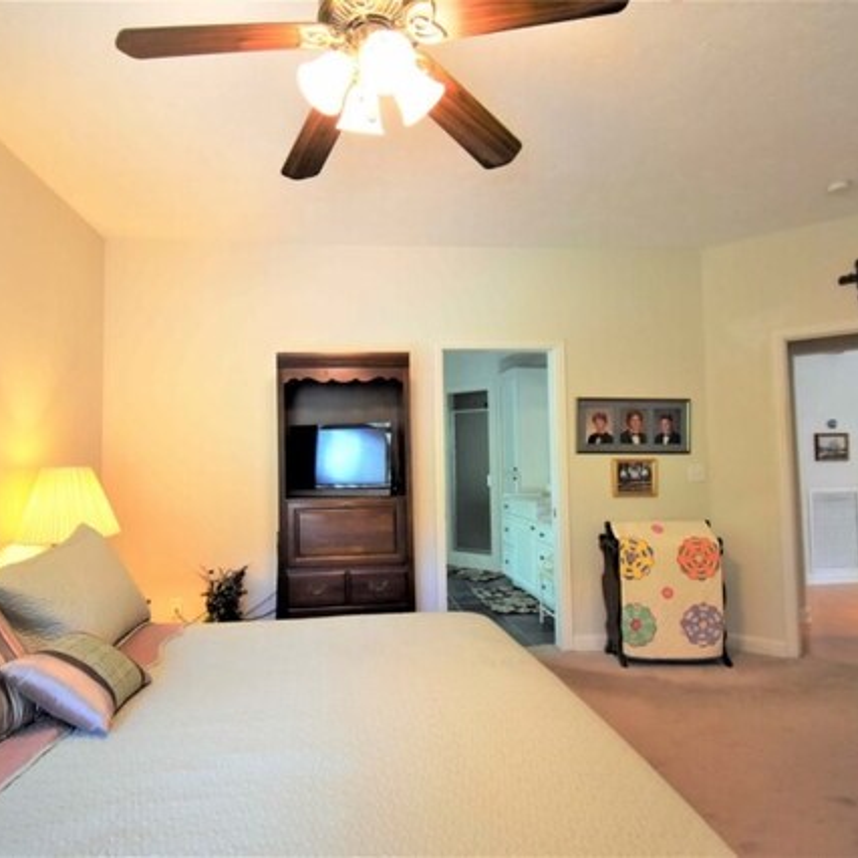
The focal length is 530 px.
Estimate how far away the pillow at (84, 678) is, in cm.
121.3
